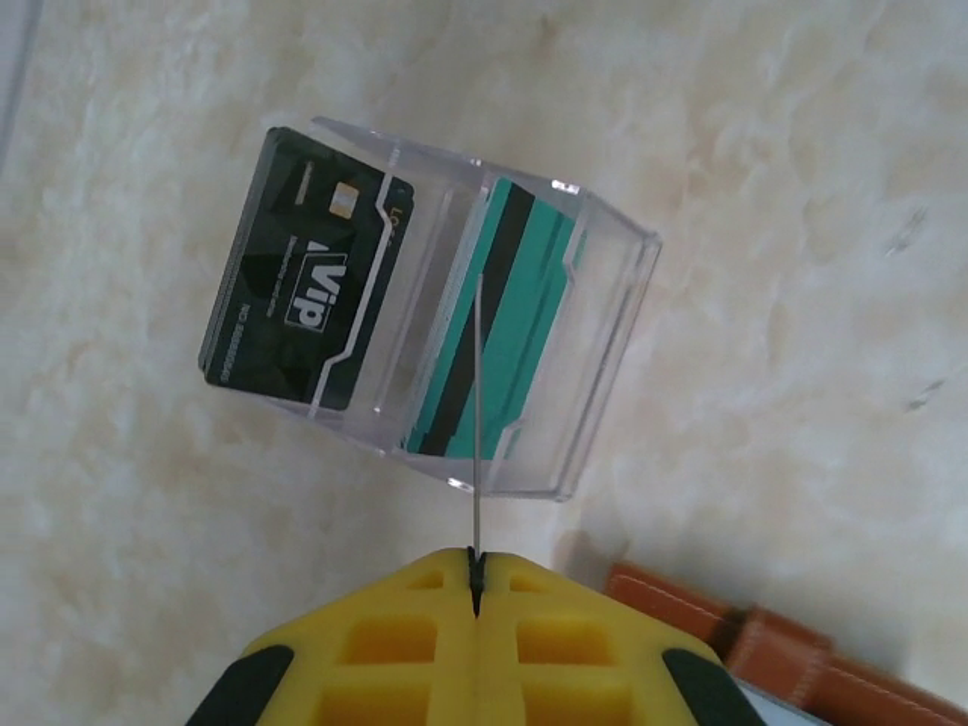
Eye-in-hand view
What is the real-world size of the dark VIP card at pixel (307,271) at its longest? around 8.7 centimeters
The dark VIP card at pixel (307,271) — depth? around 20.4 centimeters
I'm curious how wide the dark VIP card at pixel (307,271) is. around 5.4 centimeters
